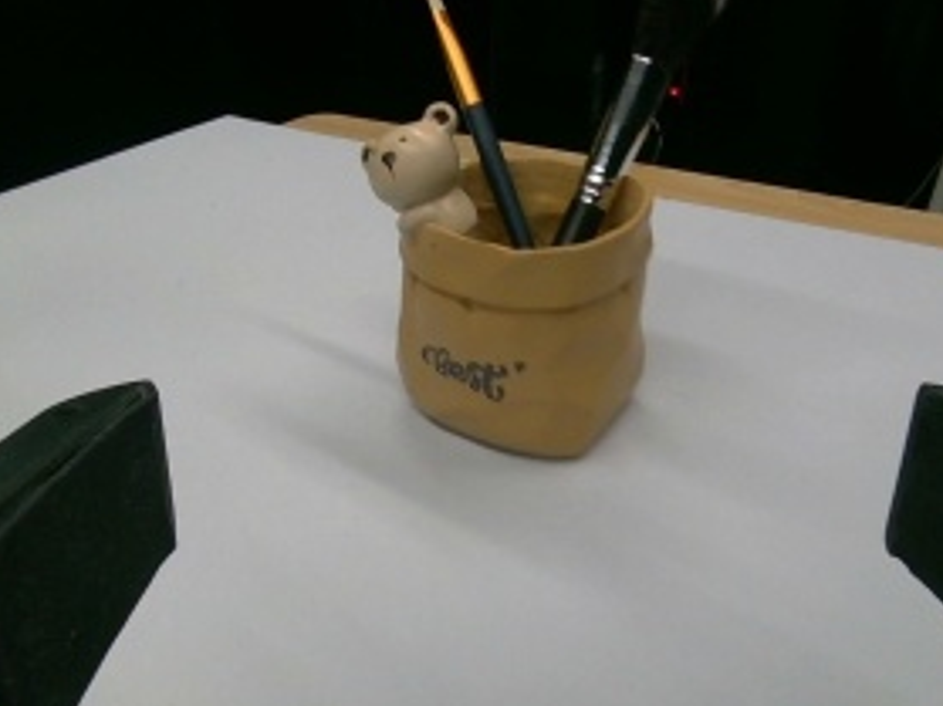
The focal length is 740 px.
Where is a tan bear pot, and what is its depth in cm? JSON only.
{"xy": [518, 319], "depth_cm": 21.0}
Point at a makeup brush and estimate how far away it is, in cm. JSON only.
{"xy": [670, 18], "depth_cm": 21.5}
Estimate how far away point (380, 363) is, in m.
0.298
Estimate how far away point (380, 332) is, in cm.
31.8
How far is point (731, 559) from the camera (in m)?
0.202
